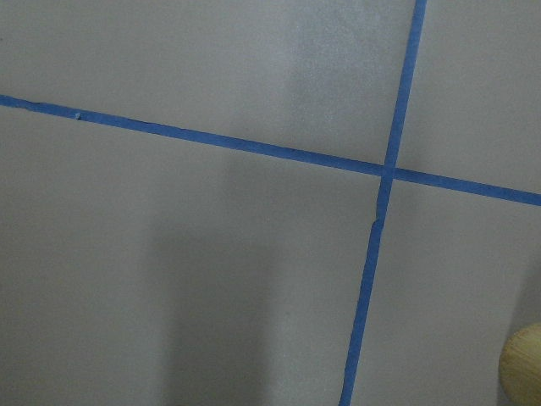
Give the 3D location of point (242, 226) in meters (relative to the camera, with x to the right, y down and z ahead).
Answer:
(-0.025, 0.021, 0.353)

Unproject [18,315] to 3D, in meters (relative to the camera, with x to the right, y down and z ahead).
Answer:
(-0.233, 0.104, 0.361)

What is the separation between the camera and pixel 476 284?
34.0cm

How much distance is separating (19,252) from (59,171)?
8.4 centimetres

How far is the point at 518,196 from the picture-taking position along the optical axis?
0.341 metres

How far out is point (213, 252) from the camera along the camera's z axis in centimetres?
35.4

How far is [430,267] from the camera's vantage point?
34.3 cm

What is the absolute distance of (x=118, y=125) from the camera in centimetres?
36.3

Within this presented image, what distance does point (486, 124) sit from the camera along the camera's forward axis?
34.5cm

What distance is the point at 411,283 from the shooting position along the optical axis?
34.3cm

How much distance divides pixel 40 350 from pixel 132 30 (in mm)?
308

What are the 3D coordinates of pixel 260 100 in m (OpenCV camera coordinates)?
(-0.009, -0.094, 0.357)

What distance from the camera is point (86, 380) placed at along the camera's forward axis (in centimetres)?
35.5

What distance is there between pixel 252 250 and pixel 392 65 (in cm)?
20.8

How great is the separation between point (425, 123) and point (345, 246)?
5.12 inches

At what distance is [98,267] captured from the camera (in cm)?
35.9

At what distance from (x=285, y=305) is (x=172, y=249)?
114 mm

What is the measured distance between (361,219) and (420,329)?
0.107m
